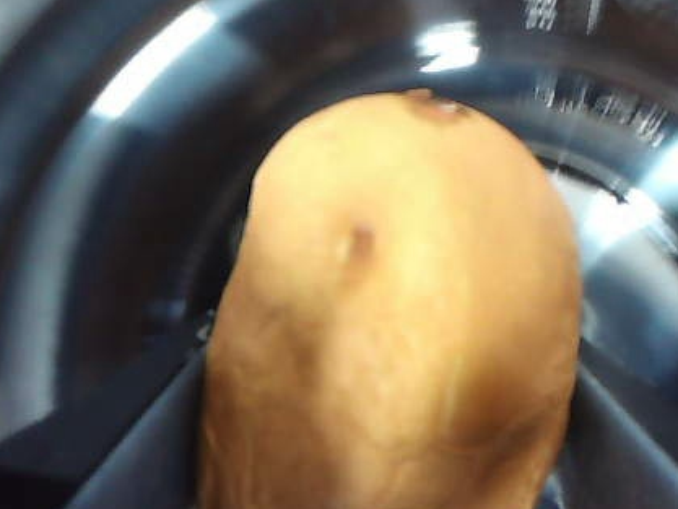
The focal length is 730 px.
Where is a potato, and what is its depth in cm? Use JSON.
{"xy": [395, 342], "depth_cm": 8.4}
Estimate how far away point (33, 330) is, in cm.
17.5
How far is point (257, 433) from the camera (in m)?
0.091
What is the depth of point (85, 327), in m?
0.186
